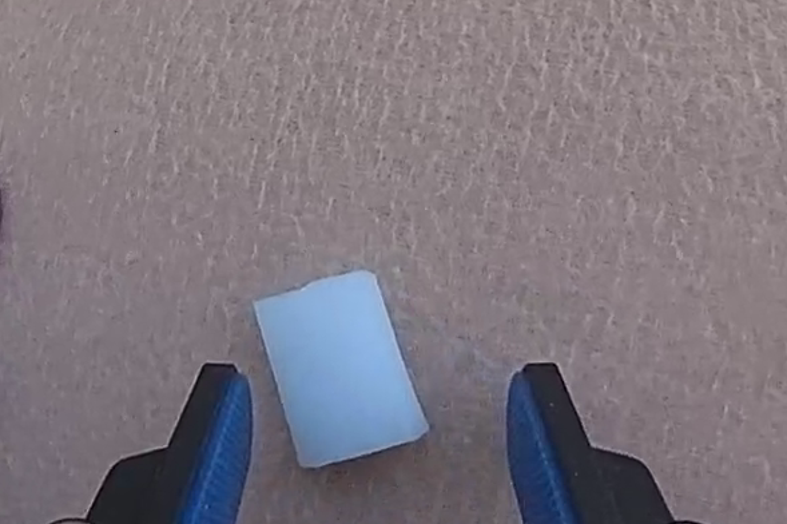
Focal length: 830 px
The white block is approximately twenty-one millimetres in width.
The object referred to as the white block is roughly thirty millimetres long.
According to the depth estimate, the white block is one hundred twenty-nine millimetres from the camera.
